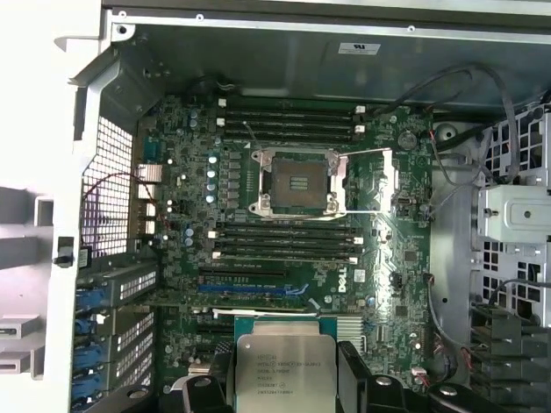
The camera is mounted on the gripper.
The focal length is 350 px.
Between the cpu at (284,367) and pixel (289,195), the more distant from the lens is pixel (289,195).
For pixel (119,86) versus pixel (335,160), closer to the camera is pixel (119,86).
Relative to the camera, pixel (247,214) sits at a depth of 36.7 cm.
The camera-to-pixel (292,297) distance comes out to 35.4 cm.
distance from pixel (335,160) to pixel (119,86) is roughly 21.3 cm
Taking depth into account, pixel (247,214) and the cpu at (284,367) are 23.5 cm apart.
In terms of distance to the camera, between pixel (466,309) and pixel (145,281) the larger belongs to pixel (466,309).
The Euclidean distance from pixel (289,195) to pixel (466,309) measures 23.5 cm.
